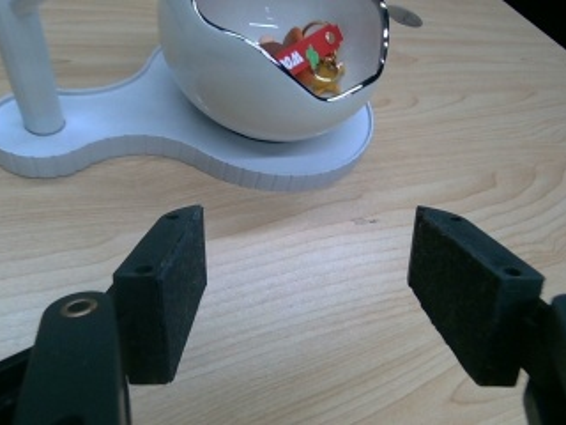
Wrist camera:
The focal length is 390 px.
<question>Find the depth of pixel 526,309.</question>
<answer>roughly 73 mm</answer>
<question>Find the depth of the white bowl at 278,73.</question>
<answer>roughly 232 mm</answer>
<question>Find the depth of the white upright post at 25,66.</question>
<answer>roughly 228 mm</answer>
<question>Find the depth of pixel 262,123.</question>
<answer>roughly 262 mm</answer>
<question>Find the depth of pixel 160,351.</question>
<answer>roughly 75 mm</answer>
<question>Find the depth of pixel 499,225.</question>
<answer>roughly 339 mm</answer>
